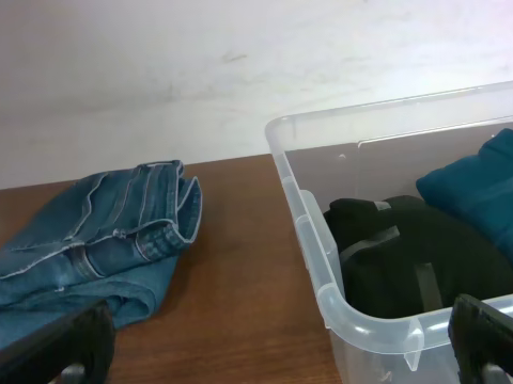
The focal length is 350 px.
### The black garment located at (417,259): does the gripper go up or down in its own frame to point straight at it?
Move the gripper down.

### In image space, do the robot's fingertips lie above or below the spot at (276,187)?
In the 2D image, the robot's fingertips are below the spot at (276,187).

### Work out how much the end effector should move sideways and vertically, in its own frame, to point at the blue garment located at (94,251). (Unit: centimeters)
Shift 17.7 cm left and 11.9 cm down.

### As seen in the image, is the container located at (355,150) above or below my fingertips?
In the image, the container located at (355,150) is above the fingertips.

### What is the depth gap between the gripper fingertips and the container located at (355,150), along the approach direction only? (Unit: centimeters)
It's 29.4 cm.

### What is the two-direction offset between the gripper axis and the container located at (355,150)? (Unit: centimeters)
Shift 7.9 cm right and 5.5 cm down.

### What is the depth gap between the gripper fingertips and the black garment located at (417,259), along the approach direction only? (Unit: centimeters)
It's 14.0 cm.

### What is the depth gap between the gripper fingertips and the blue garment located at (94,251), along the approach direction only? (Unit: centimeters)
It's 19.4 cm.

